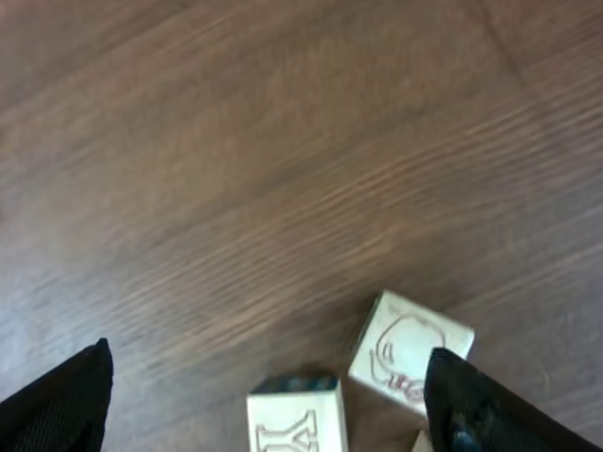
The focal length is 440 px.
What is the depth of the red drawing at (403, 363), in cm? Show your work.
Real size ≈ 2.5 cm
Opposite edges: (388, 389), (429, 321)
Size in the image = √((429 − 388)² + (389 − 321)²) = 79 px
Distance from the camera = focal length × real size / size in the image = 440 × 2.5 / 79 = 13.9 cm
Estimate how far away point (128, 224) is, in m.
0.195
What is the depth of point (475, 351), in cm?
15.9
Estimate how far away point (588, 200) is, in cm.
16.1
